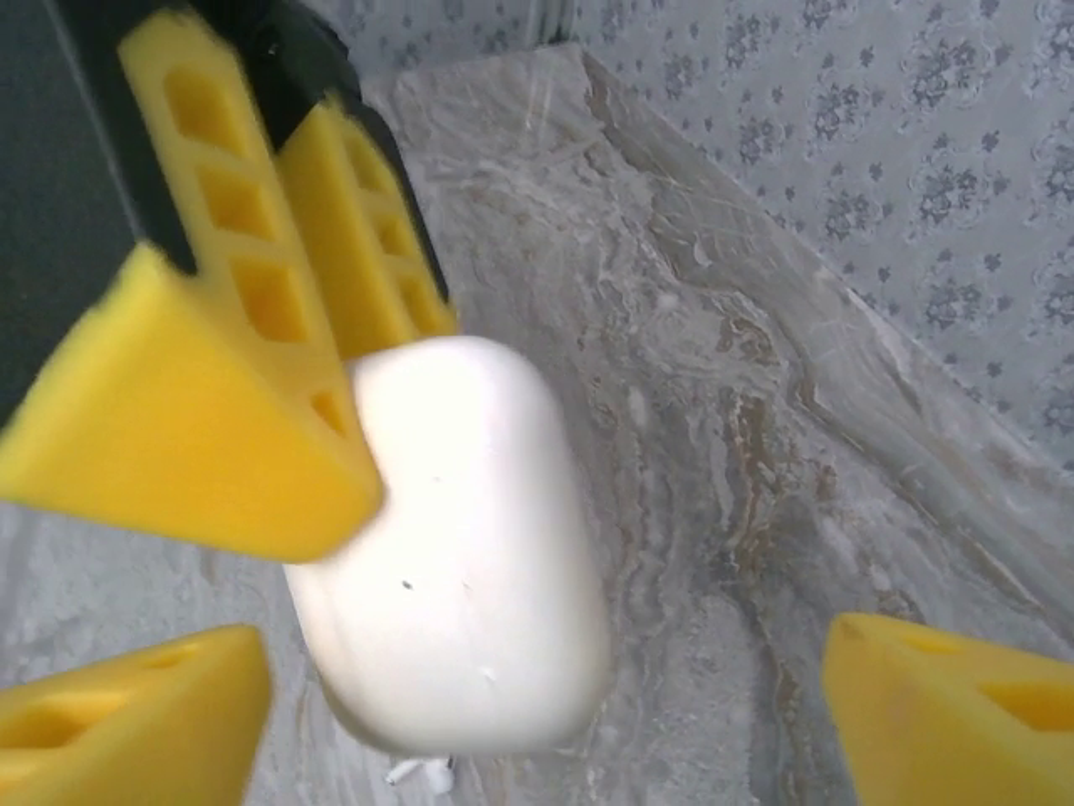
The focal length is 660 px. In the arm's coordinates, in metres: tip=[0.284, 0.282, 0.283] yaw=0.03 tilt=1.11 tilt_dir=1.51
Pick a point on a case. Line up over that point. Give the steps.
Case: pixel (462, 538)
Where the gripper would land: (546, 651)
Error right in the picture ≈ -0.014 m
Error up in the picture ≈ 0.007 m
Picture right, in the arm's axes = (cos(yaw), sin(yaw)) = (cos(0.03), sin(0.03)) = (1.000, 0.030)
Picture up, in the arm's axes = (-sin(yaw), cos(yaw)) = (-0.030, 1.000)
Move = error right · picture right + error up · picture up = -0.014 · (1.000, 0.030) + 0.007 · (-0.030, 1.000) = (-0.014, 0.007) m
Goal = tip + move = (0.284, 0.282) + (-0.014, 0.007) = (0.270, 0.289) m
Length of the move = √((-0.014)² + 0.007²) = 0.016 m
Lined up before moving (within 0.02 m)? 0.016 < 0.02, so yes
